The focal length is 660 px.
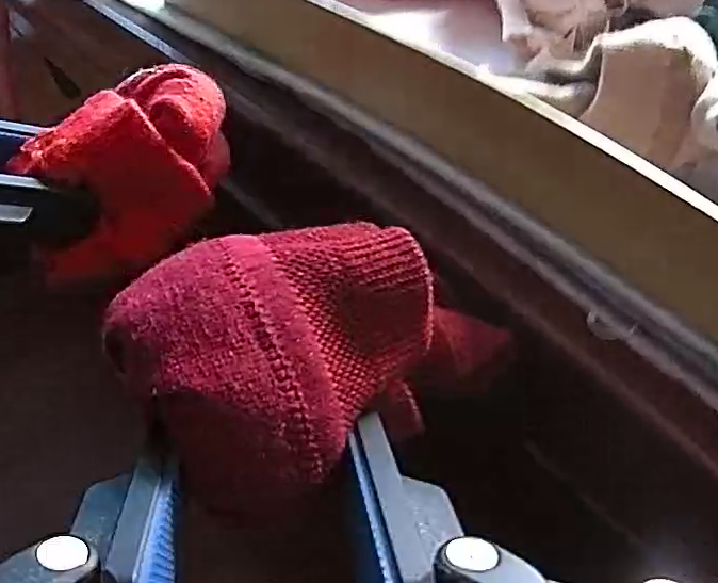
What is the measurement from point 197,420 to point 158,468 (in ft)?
0.033

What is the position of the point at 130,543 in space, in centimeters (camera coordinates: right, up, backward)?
(-3.0, -3.5, -8.2)

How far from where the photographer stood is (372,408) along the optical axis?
0.119 m

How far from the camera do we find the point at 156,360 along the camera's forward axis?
0.105 m

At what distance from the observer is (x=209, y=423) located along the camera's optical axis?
0.103 m

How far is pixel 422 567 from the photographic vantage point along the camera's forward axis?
3.20 inches

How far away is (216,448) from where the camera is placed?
0.104 m

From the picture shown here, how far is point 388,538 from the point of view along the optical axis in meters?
0.087

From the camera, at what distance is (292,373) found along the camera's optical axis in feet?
0.347

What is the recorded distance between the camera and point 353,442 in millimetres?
111

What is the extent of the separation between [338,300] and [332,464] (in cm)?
2.9

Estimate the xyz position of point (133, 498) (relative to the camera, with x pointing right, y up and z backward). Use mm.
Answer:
(-33, -32, -92)

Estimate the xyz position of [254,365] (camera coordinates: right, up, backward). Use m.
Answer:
(-0.017, -0.012, -0.105)

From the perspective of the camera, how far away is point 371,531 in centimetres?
9.0
